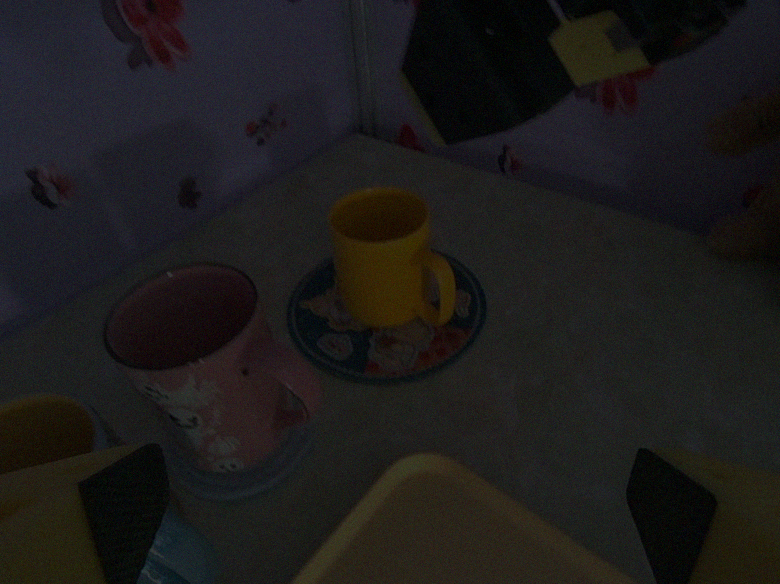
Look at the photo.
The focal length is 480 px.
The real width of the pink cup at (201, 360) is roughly 3 inches.
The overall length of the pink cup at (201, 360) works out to 5 inches.
